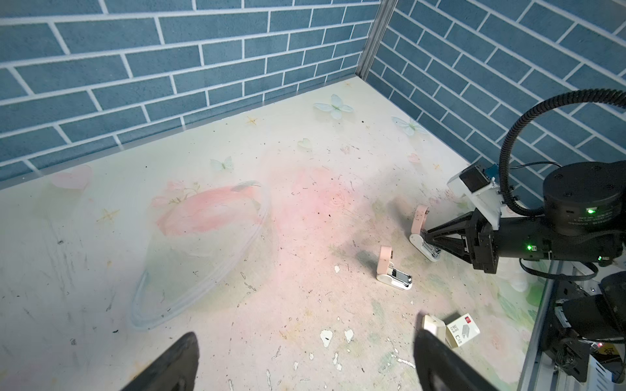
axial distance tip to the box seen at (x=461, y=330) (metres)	0.169
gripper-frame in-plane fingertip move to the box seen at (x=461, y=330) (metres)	right by 0.254 and down by 0.223
